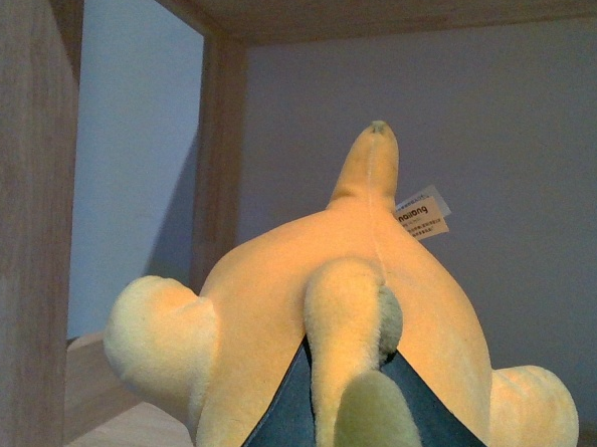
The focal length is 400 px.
The wooden shelf located at <24, 239> has a depth from the camera of 9.8 inches.
Along the camera's viewing axis, the point at <245, 398> is 4.0 inches out.
Compared with the point at <299, 332>, the point at <435, 44> is farther from the lens by 12.0 inches.
By my estimate, the point at <34, 79> is 9.7 inches from the camera.
From the lens, the point at <405, 305> is about 4.6 inches away.
The straight-line distance between the wooden shelf located at <24, 239> and the point at <34, 79> is 3.9 inches.
